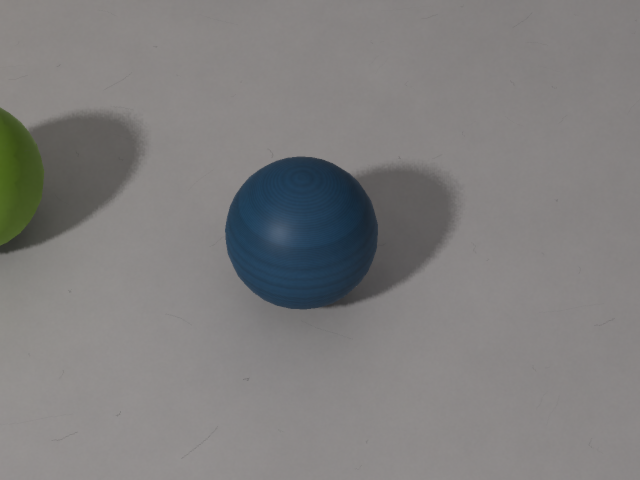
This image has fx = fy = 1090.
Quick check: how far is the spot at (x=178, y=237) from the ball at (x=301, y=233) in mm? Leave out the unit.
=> 83
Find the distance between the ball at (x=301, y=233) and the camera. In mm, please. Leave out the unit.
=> 376
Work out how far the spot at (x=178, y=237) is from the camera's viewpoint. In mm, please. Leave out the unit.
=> 441
